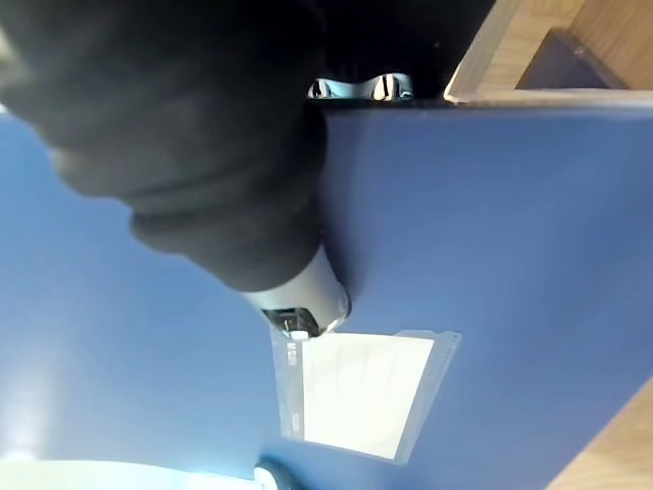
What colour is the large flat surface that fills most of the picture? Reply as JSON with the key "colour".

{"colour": "blue"}

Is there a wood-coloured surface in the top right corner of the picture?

Yes, there is.

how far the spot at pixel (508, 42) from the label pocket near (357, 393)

Approx. 0.645 m

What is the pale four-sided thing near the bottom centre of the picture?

A clear label holder with white paper

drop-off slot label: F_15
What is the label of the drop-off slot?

F_15

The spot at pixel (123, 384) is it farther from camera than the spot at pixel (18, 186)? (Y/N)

Y

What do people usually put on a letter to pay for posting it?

A postage stamp

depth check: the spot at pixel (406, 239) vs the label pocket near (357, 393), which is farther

The label pocket near (357, 393)

